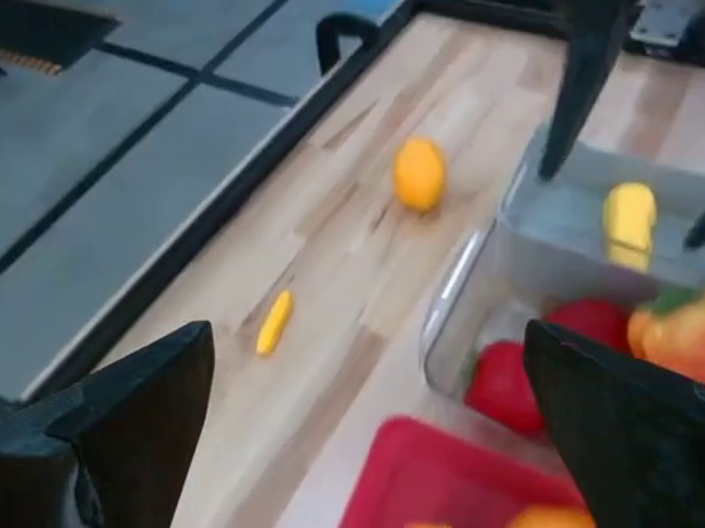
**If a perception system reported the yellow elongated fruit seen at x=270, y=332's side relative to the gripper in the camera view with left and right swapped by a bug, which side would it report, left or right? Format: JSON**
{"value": "right"}

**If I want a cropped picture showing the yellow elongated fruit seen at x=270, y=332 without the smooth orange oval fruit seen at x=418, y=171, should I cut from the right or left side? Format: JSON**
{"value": "right"}

